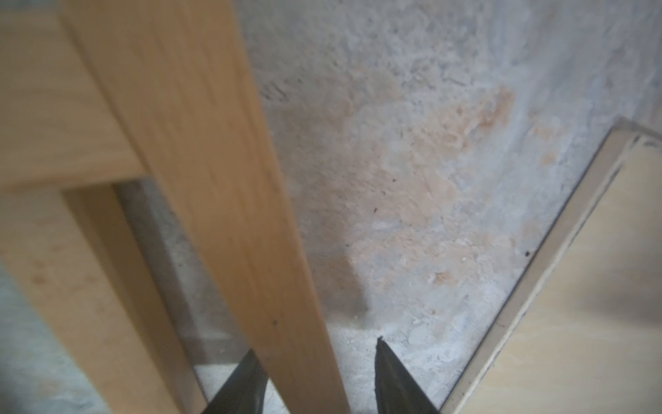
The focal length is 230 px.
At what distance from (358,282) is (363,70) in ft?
0.22

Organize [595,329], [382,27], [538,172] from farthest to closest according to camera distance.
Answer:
[595,329], [538,172], [382,27]

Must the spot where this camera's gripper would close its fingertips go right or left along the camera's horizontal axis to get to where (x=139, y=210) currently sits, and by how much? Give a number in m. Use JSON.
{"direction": "left", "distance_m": 0.051}

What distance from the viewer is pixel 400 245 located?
3.42 inches

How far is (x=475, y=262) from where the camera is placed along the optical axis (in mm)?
98

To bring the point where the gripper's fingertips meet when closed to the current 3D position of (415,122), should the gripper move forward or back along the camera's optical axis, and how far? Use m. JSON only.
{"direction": "back", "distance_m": 0.025}

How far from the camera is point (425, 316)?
10.5 cm

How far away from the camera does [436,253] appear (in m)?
0.09

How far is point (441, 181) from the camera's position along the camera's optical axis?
0.08 meters

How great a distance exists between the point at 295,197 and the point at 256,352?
0.139 ft

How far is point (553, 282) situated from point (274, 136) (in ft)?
0.48

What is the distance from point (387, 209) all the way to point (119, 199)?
0.08m

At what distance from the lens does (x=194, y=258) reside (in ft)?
0.23

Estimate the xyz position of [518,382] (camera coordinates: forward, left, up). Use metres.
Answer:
(0.144, -0.123, -0.096)

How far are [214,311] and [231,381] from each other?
2.1cm

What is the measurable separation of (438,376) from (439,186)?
0.10m

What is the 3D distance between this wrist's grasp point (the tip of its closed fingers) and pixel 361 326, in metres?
0.02

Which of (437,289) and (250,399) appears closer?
(250,399)

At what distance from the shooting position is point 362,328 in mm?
99

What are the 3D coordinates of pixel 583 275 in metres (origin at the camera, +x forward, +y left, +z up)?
(0.115, -0.131, -0.027)

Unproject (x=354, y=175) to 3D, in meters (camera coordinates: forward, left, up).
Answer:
(0.073, -0.010, 0.012)

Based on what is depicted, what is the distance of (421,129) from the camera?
0.236 ft

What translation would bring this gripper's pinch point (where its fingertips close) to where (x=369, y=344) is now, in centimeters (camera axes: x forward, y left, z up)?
(0.8, -2.1, -0.3)

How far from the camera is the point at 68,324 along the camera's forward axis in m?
0.06

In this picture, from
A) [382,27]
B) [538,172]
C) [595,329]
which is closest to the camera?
[382,27]

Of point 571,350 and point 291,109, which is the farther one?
point 571,350

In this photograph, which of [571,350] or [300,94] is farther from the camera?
[571,350]
